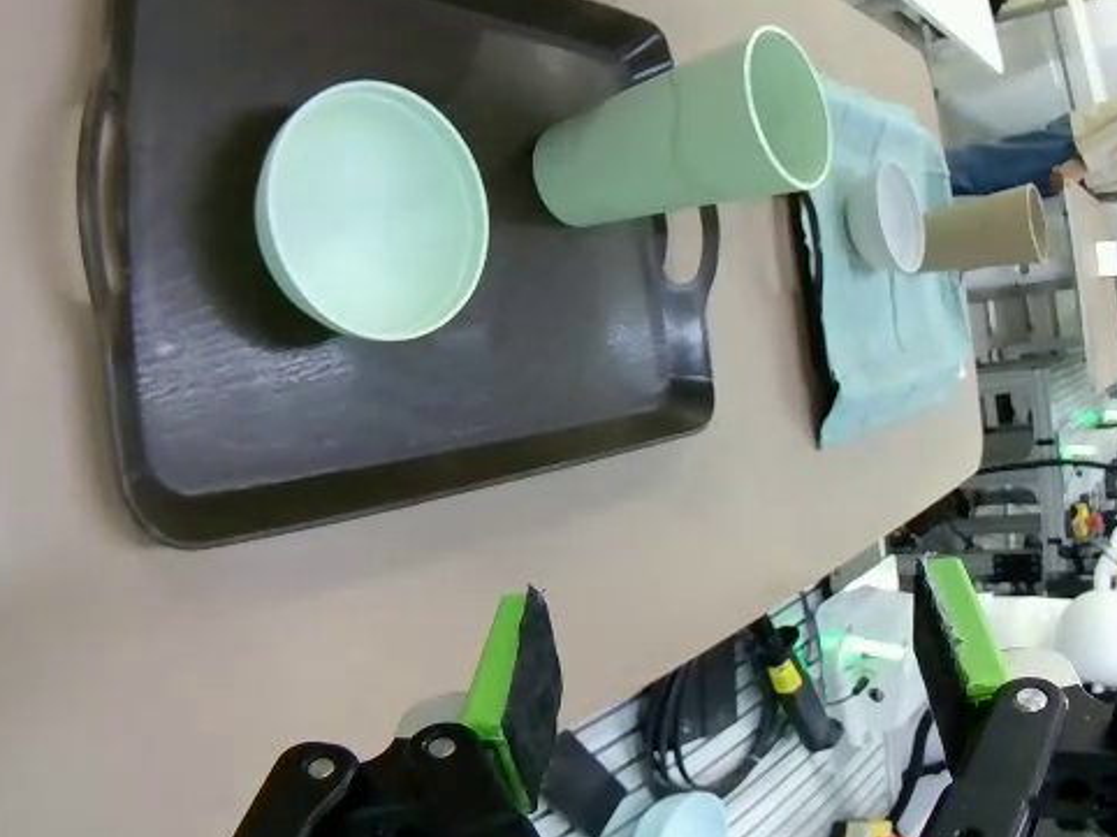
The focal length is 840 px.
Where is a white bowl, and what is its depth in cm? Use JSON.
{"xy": [881, 209], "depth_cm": 85.6}
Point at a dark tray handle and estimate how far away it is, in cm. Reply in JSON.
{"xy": [100, 221], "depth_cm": 29.8}
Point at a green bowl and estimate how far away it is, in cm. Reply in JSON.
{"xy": [371, 207], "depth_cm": 38.9}
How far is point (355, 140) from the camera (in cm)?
38.1
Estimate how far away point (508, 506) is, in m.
0.516
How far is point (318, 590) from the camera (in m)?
0.383
